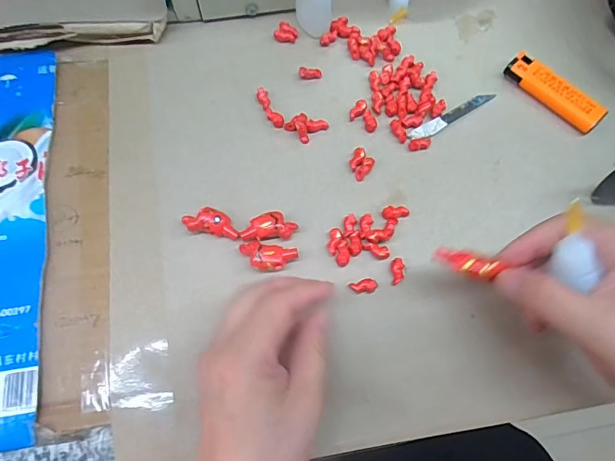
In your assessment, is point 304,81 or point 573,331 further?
point 304,81

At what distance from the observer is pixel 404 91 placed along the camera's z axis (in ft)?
1.139

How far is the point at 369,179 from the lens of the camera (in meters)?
0.323

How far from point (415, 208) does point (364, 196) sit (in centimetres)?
3.8

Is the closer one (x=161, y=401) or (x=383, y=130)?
(x=161, y=401)

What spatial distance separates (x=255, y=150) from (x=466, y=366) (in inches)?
8.34

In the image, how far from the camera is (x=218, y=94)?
0.344 metres

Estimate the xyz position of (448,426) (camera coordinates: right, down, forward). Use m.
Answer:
(0.089, 0.124, 0.274)

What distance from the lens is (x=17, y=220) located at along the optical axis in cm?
30.0

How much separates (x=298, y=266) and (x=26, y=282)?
179mm

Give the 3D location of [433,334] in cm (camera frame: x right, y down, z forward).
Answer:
(8.4, 6.9, 29.0)

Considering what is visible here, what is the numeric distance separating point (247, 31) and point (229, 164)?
0.423 feet

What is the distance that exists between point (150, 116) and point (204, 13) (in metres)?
0.105

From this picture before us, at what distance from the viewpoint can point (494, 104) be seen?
346 millimetres

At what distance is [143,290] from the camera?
287 mm

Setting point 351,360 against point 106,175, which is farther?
point 106,175

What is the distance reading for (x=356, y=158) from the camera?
32.2cm

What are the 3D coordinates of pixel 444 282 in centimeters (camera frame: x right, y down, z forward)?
(9.3, 3.6, 29.5)

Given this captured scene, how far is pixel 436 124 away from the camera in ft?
1.108

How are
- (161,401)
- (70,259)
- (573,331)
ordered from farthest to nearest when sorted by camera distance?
(70,259)
(161,401)
(573,331)

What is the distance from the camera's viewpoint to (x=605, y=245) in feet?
0.716

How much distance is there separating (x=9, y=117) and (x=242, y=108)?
17.6cm

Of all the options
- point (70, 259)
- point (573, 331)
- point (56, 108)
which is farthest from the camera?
point (56, 108)
